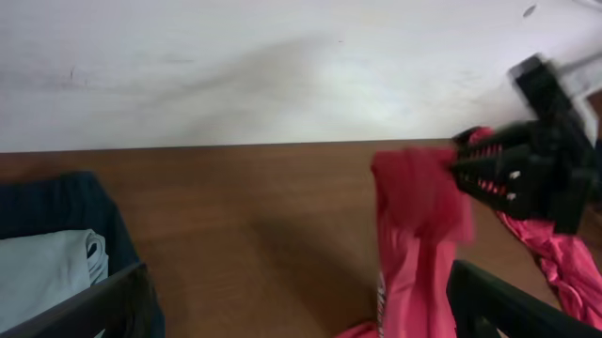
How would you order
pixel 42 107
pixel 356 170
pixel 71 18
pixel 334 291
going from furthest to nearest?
pixel 356 170
pixel 334 291
pixel 42 107
pixel 71 18

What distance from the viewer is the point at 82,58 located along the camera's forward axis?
331 mm

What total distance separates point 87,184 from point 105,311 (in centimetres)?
36.8

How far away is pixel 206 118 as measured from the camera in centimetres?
46.8

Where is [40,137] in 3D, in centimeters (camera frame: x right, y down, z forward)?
(-34.5, -4.3, 39.9)

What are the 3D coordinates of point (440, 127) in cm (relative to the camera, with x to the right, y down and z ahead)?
(33.6, -10.4, 74.0)

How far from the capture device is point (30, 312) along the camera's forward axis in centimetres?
27.8

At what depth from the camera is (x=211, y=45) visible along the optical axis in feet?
1.206

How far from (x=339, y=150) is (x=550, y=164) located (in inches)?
16.05

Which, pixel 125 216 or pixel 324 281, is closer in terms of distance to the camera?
pixel 125 216

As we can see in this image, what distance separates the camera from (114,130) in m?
0.430

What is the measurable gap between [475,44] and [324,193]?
0.366 m

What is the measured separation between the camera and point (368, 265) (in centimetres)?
50.0

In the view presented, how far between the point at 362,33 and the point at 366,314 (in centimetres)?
40.6

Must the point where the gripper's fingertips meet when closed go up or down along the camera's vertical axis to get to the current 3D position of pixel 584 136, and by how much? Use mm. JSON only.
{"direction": "up", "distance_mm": 60}

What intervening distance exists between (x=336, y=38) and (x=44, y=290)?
1.432 ft

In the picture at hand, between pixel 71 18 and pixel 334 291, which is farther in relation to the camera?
pixel 334 291

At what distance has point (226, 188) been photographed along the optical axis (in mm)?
487

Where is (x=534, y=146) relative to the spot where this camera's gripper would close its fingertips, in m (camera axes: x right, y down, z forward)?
(0.191, -0.053, 0.152)

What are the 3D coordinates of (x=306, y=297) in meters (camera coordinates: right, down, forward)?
(0.006, 0.181, 0.433)

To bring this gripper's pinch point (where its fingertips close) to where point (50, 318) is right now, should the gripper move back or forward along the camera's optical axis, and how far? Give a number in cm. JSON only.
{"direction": "back", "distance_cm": 3.4}

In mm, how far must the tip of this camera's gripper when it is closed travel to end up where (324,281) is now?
387

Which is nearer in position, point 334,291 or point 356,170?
point 334,291

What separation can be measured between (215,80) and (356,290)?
371mm

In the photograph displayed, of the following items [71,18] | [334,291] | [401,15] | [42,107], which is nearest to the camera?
[71,18]

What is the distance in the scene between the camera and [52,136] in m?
0.403

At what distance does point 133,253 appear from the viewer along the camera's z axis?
0.360 m
